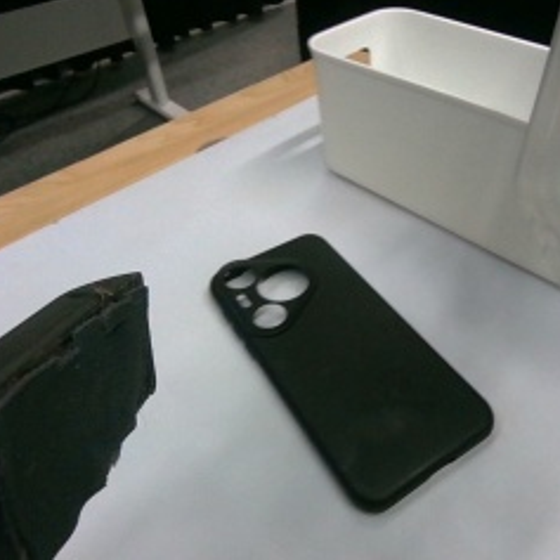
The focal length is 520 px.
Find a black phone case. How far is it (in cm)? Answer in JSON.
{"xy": [350, 365], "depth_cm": 25.3}
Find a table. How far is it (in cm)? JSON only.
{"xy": [542, 369], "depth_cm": 26.2}
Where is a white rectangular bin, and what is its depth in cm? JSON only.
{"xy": [421, 121], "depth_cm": 29.3}
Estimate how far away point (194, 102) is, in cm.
182.7
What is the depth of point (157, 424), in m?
0.242
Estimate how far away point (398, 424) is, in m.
0.231
